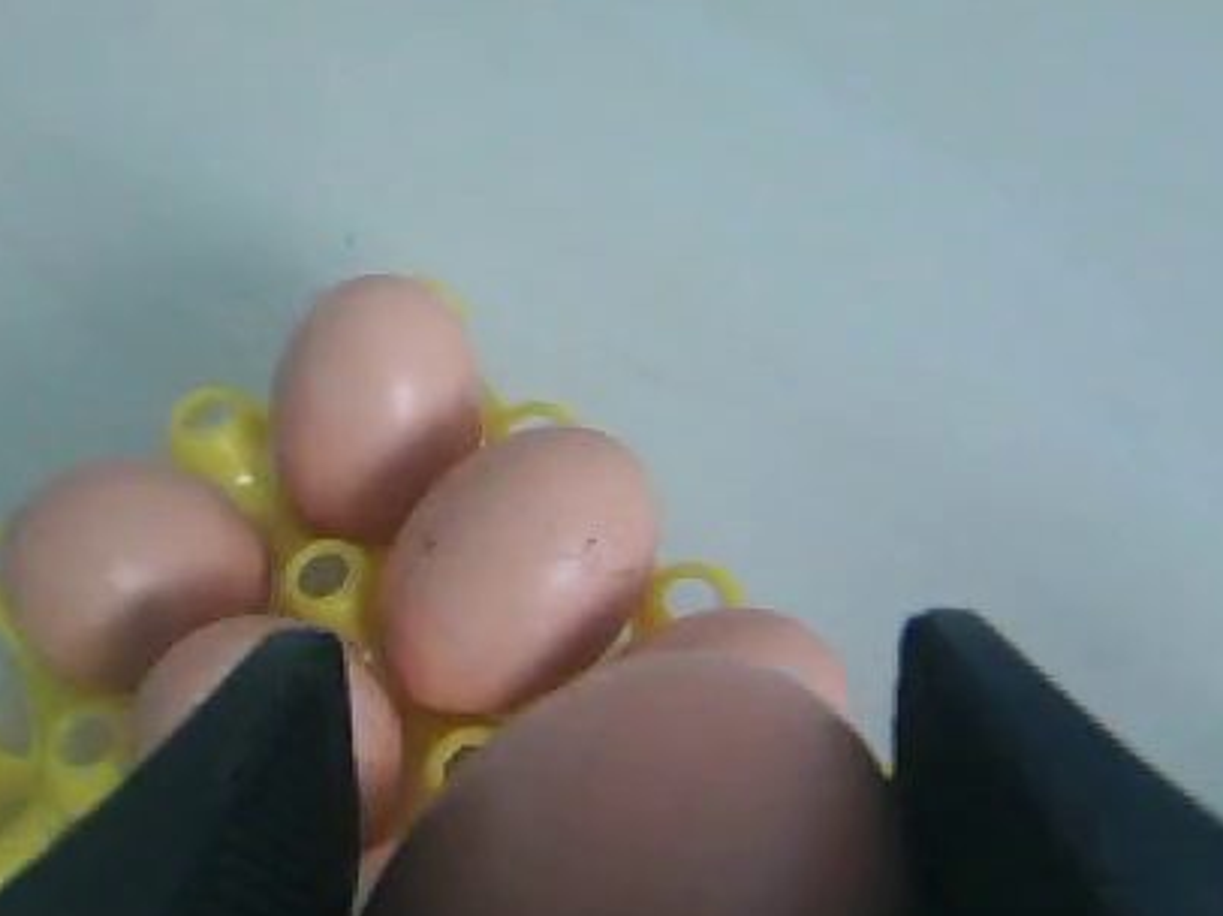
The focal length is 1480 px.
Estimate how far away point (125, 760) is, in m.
0.252
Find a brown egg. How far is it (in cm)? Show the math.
Pixel: (655, 902)
Endpoints: (381, 876), (908, 876)
Span in the image = 908 - 381 = 527 px
True span: about 3.7 cm
Distance from the camera = focal length * true span / span in the image = 1480 * 3.7 / 527 = 10.4 cm
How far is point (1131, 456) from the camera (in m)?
0.328
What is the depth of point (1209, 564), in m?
0.312
